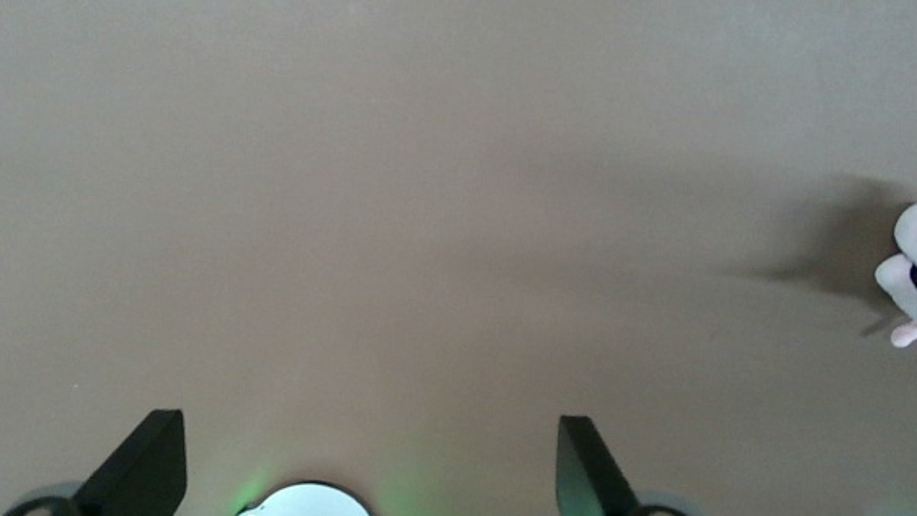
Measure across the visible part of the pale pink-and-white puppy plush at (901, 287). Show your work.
Real span ≈ 12.9 cm
Opposite edges: (901, 214), (901, 346)
Span in pixels = 346 - 214 = 132 px
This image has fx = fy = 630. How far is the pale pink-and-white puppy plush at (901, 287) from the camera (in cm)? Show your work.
Distance = focal length × real span / span in pixels = 630 × 12.9 / 132 = 61.6 cm
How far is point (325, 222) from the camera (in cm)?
62.1
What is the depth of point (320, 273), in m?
0.636
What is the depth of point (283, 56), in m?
0.579
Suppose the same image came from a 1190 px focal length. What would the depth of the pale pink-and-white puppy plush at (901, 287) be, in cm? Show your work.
Distance = focal length × real span / span in pixels = 1190 × 12.9 / 132 = 116.3 cm
